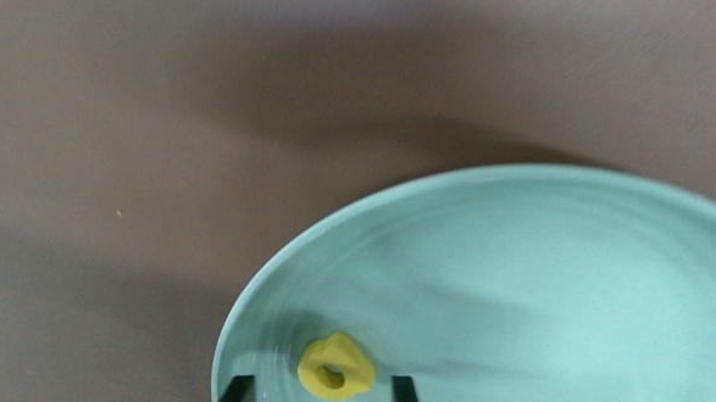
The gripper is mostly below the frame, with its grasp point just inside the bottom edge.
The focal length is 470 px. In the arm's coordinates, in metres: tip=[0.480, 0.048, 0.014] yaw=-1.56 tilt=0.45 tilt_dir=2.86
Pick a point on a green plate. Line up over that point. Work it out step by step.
Green plate: at (551, 301)
Spot straight below the gripper: (326, 378)
Gap right in the image ≈ 0.075 m
Gap up in the image ≈ 0.034 m
Image right, in the arm's axes = (cos(yaw), sin(yaw)) = (cos(-1.56), sin(-1.56)) = (0.011, -1.000)
Image up, in the arm's axes = (-sin(yaw), cos(yaw)) = (1.000, 0.011)
Move = gap right × image right + gap up × image up = 0.075 × (0.011, -1.000) + 0.034 × (1.000, 0.011) = (0.035, -0.075) m
Goal = tip + move = (0.480, 0.048) + (0.035, -0.075) = (0.515, -0.027) m
Length of the move = √(0.035² + (-0.075)²) = 0.083 m
Already lined up (within 0.02 m)? 0.083 ≥ 0.02, so no
